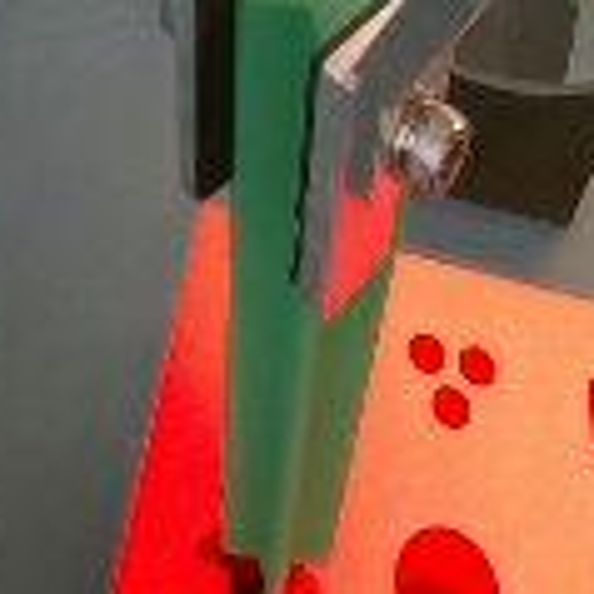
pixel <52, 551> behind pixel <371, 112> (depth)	0.176 meters.
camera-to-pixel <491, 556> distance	0.269 meters.
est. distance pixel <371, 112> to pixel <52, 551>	0.228 meters.
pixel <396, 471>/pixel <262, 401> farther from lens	Pixel <396, 471>.
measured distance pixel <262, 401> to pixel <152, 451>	0.095 meters.
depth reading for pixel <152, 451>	0.270 meters.
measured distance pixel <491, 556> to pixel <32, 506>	0.177 meters.
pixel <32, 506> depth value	0.305 meters.
